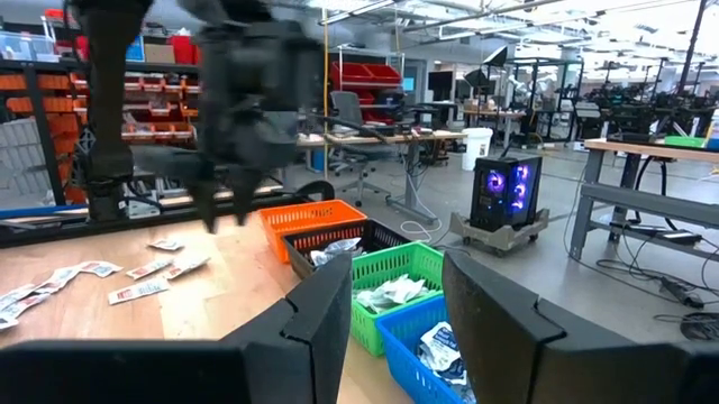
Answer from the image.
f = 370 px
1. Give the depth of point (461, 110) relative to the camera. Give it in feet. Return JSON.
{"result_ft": 15.8}
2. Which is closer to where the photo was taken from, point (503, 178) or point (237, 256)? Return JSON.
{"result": "point (237, 256)"}
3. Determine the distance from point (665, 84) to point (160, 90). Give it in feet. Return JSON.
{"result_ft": 18.0}
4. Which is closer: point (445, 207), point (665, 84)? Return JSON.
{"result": "point (445, 207)"}
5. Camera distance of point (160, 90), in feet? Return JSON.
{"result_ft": 6.2}
